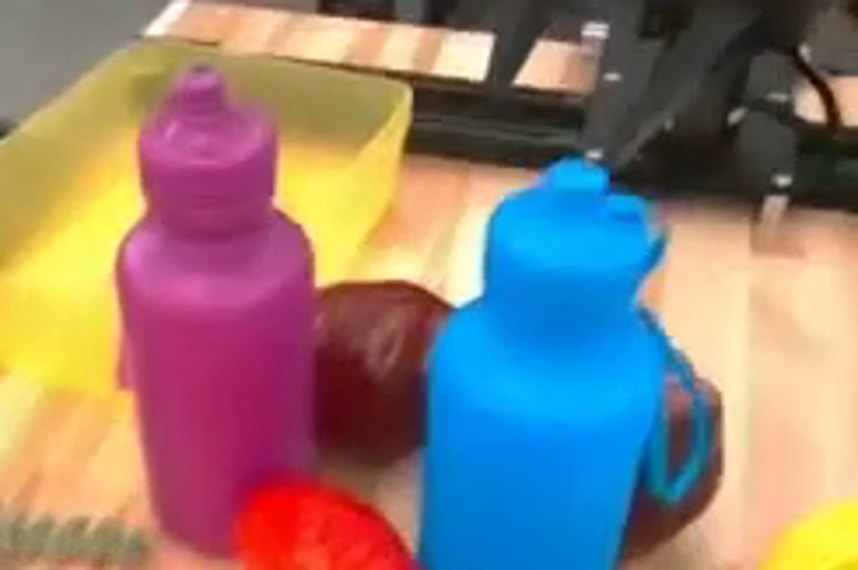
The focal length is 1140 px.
1. What is the distance between the camera and the blue bottle at <555, 358>?
A: 17.3 cm B: 67.6 cm C: 34.2 cm
C
2. What is the distance between the camera and the purple bottle at <211, 267>?
A: 38.8 cm B: 22.8 cm
A
3. Give your best guess for how wide the purple bottle at <211, 267> is.
A: 6.6 cm B: 3.7 cm C: 2.1 cm D: 1.2 cm
A
